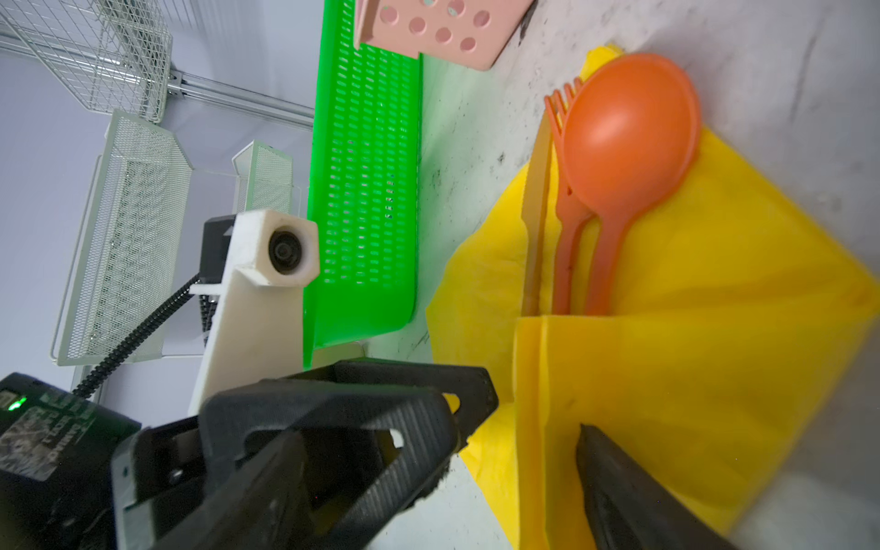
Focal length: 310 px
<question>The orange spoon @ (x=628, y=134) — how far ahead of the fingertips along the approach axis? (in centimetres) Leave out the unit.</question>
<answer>3.9</answer>
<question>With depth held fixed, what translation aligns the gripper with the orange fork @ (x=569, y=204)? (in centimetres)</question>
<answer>right 5.7 / up 5.2</answer>
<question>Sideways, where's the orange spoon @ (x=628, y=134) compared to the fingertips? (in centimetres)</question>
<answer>right 6.1</answer>
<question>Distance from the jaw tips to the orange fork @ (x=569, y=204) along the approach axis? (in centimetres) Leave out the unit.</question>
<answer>6.1</answer>
